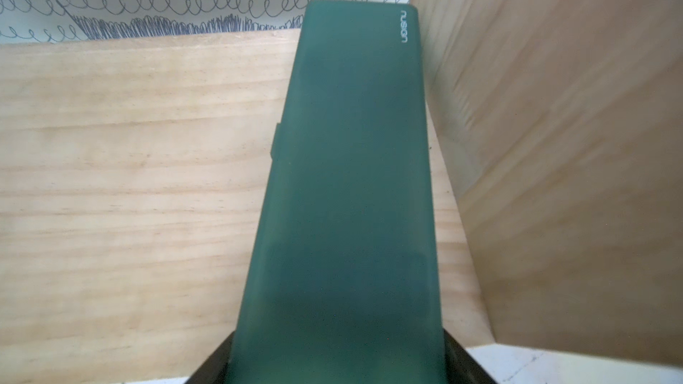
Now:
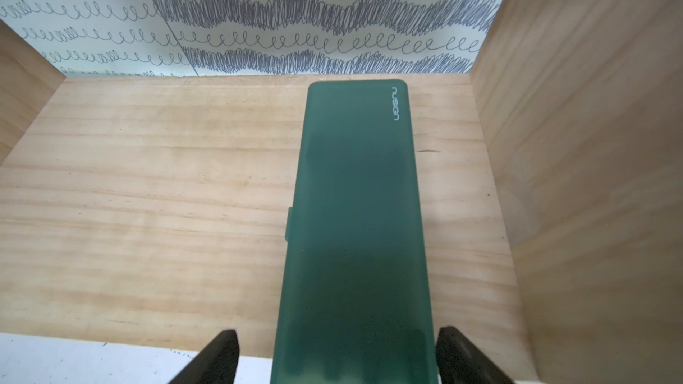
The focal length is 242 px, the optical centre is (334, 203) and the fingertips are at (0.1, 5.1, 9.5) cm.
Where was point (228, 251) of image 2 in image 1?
[118, 250]
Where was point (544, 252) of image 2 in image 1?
[489, 197]
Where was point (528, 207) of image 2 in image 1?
[470, 151]
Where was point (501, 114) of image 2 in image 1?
[436, 55]
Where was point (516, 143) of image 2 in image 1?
[452, 82]
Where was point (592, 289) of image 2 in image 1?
[541, 227]
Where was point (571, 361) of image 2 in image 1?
[524, 314]
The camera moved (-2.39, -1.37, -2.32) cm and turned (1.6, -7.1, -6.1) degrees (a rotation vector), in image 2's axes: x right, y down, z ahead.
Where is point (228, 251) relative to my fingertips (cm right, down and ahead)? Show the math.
In image 1: (118, 250)
Lens distortion: small
Without the rotation = (118, 250) rotated by (-1.6, 7.1, 6.1) degrees = (162, 233)
Parallax in x = 162 - 228 = -66 px
Pixels from centre = 162 - 334 = -172 px
Depth = (focal length * move right - pixels from centre * move ahead) / parallax = (242 * (-2.39) - (-172) * (-2.32)) / (-66) = (-578.38 - 399.04) / (-66) = -977.42 / (-66) = 14.8 cm
Right of the camera ~ -6.5 cm
Down from the camera ~ 2.7 cm
From the fingertips = (right, down, depth) - fingertips = (-6.5, 2.7, 14.8) - (0.1, 5.1, 9.5) = (-6.6, -2.4, 5.3) cm
Between the fingers? no
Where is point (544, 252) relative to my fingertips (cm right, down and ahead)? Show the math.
In image 1: (489, 197)
Lens distortion: small, but non-square pixels can throw off triangulation
Depth ~ 11.2 cm
Right of the camera ~ 9.8 cm
Down from the camera ~ 2.1 cm
From the fingertips = (right, down, depth) - fingertips = (9.8, 2.1, 11.2) - (0.1, 5.1, 9.5) = (9.7, -3.0, 1.7) cm
Between the fingers? no
